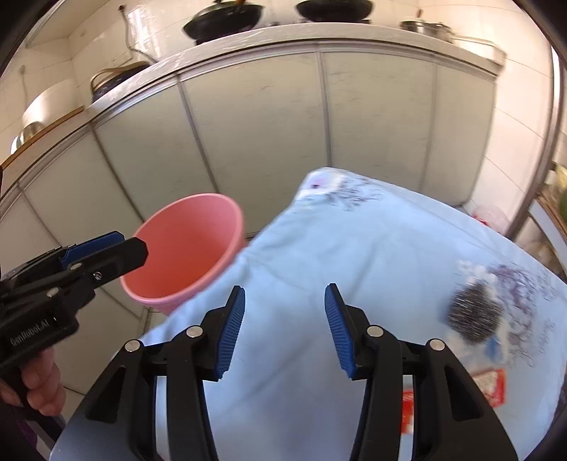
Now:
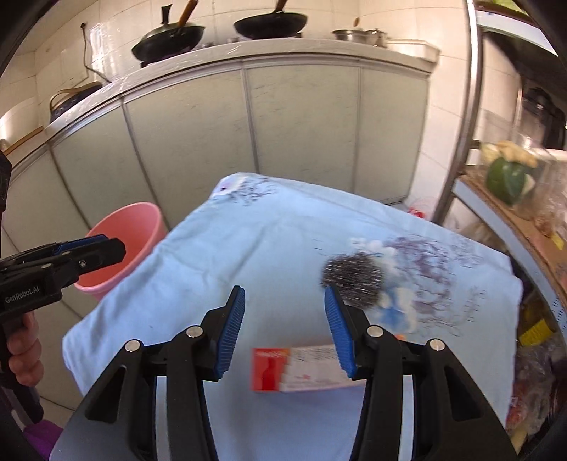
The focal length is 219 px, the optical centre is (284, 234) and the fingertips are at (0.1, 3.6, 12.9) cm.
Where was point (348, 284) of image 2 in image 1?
[472, 319]
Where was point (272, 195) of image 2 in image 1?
[377, 201]
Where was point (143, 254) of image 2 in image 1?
[224, 263]
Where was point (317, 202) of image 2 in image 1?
[425, 216]
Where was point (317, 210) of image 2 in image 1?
[426, 225]
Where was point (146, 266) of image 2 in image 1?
[229, 279]
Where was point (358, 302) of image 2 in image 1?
[475, 337]
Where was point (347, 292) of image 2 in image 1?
[470, 327]
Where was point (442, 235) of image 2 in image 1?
[529, 264]
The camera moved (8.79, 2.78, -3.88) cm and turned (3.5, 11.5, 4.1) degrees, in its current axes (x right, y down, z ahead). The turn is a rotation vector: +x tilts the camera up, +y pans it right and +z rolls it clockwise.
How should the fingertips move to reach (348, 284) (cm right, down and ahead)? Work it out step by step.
Same point in image 1: (472, 319)
Lens distortion: too large to triangulate
Depth by eye ≈ 20.2 cm
Right of the camera ≈ 6.3 cm
Down from the camera ≈ 4.8 cm
From the fingertips = (right, down, depth) − fingertips = (6.3, 4.8, 20.2) − (0.1, 3.6, 12.9) = (6.2, 1.2, 7.3) cm
Would closing now pinch that exact spot? no
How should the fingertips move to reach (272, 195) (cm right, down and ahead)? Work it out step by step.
Same point in image 1: (377, 201)
Lens distortion: too large to triangulate
Depth by eye ≈ 35.0 cm
Right of the camera ≈ -1.9 cm
Down from the camera ≈ -6.4 cm
From the fingertips = (right, down, depth) − fingertips = (-1.9, -6.4, 35.0) − (0.1, 3.6, 12.9) = (-2.0, -10.0, 22.1) cm
Would closing now pinch that exact spot? no
